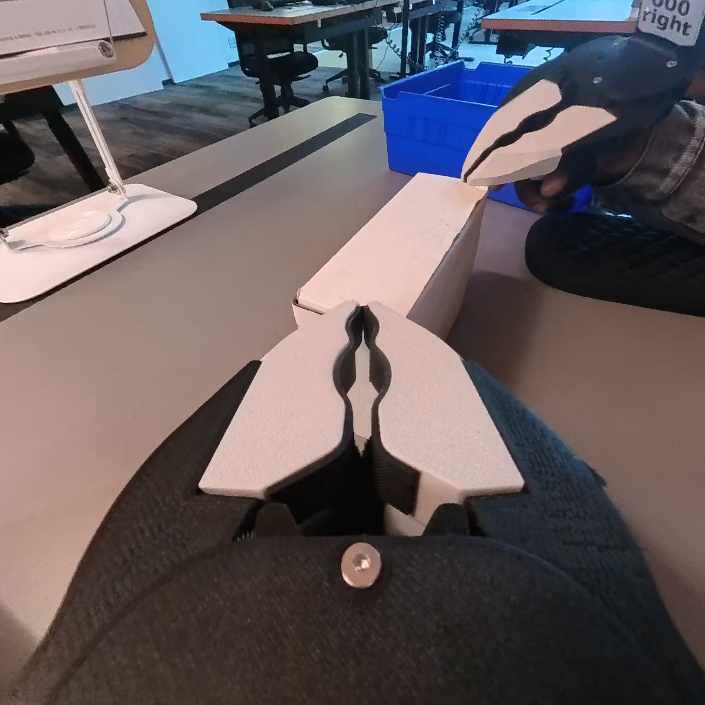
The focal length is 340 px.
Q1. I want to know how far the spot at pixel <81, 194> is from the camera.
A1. 2.160 m

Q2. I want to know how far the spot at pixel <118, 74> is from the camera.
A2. 3.571 m

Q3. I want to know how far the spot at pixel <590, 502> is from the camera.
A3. 0.061 m

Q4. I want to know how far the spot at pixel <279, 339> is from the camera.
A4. 0.282 m

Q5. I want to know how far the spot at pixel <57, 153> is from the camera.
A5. 2.674 m

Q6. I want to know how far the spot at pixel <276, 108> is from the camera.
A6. 2.254 m

